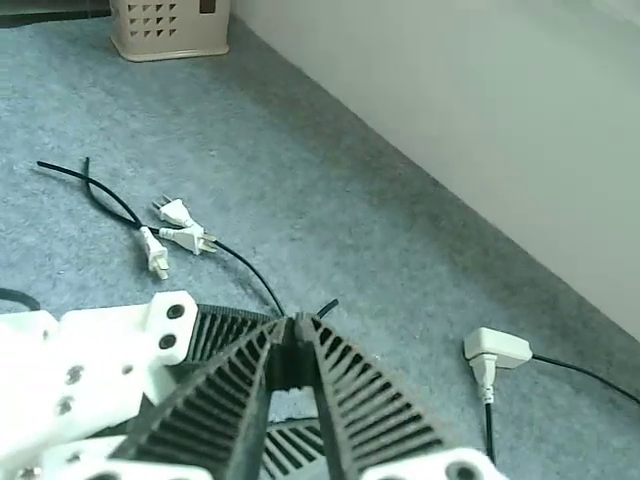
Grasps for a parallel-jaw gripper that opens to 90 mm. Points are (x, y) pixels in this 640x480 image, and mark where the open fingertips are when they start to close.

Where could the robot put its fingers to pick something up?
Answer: [[469, 318], [518, 382]]

